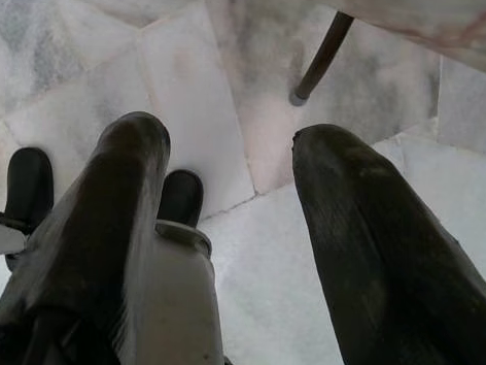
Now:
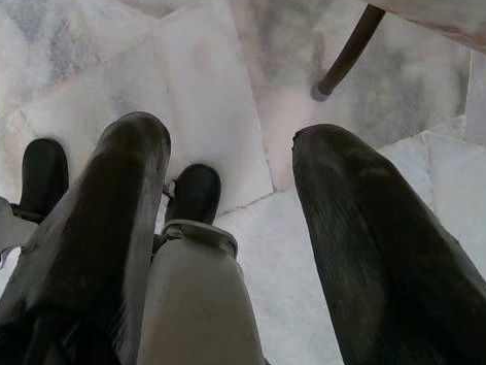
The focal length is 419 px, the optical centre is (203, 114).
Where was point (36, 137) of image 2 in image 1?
[20, 146]
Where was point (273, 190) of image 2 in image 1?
[254, 194]
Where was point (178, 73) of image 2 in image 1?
[160, 81]
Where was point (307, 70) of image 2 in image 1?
[285, 76]
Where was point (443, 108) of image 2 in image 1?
[416, 111]
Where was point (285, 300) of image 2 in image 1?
[269, 303]
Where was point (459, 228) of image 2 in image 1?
hidden
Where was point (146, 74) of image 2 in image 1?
[129, 83]
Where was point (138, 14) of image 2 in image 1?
[120, 25]
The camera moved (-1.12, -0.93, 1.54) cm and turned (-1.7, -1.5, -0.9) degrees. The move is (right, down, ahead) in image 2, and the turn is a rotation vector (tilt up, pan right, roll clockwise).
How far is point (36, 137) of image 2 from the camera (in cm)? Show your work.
In image 1: (20, 146)
Lens distortion: small
Without the rotation = (20, 146) rotated by (1.7, 1.5, 0.9) degrees = (33, 130)
Shift in y = 130 − 137 = -7 px, too small to triangulate
Estimated depth ≈ 66.7 cm
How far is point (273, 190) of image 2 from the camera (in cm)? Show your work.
In image 1: (254, 194)
Lens distortion: small
Without the rotation = (254, 194) rotated by (1.7, 1.5, 0.9) degrees = (264, 182)
Shift in x = 264 − 273 = -9 px, too small to triangulate
Estimated depth ≈ 64.8 cm
